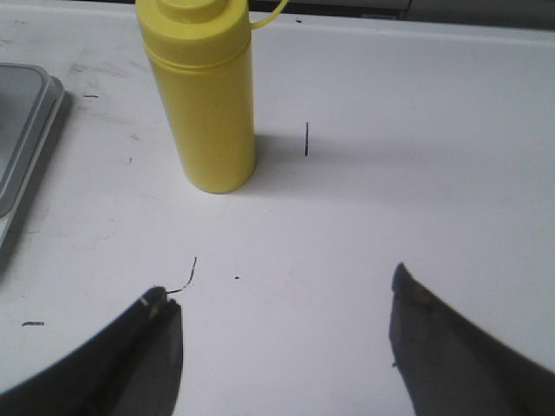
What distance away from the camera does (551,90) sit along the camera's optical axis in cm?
42.5

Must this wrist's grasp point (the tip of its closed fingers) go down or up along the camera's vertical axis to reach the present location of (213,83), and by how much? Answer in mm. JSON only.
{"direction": "up", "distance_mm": 98}

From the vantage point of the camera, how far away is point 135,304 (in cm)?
9.9

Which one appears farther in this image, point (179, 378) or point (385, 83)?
point (385, 83)

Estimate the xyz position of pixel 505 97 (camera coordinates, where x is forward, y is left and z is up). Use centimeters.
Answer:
(41.9, -22.4, 9.8)

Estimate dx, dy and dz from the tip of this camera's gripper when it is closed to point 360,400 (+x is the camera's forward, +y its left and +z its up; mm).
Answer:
(171, -54, -103)

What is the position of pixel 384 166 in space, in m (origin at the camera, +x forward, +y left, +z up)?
(0.378, -0.097, 0.028)

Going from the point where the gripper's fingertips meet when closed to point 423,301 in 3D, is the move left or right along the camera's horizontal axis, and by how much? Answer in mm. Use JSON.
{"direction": "right", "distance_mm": 31}

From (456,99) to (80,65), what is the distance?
1.213ft

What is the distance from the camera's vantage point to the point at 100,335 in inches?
3.40

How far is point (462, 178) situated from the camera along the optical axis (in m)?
0.37

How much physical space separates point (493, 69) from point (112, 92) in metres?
0.38

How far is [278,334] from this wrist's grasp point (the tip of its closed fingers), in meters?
0.20

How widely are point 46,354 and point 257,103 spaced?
26.8 centimetres

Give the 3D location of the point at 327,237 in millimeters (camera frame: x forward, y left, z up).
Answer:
(344, -42, -32)

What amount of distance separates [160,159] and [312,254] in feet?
0.52

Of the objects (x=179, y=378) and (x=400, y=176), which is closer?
(x=179, y=378)

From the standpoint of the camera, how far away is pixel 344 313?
1.034ft

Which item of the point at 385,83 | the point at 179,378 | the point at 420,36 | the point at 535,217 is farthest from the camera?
the point at 420,36

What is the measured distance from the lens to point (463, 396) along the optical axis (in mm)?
74

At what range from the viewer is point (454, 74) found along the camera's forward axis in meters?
0.43

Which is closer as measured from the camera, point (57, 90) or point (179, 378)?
point (179, 378)

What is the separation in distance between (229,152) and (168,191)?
0.08 metres

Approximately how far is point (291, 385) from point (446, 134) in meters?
0.26

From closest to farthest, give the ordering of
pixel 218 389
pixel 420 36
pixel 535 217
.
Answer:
pixel 218 389, pixel 535 217, pixel 420 36

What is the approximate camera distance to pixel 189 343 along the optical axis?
0.30 metres

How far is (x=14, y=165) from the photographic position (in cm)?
32.6
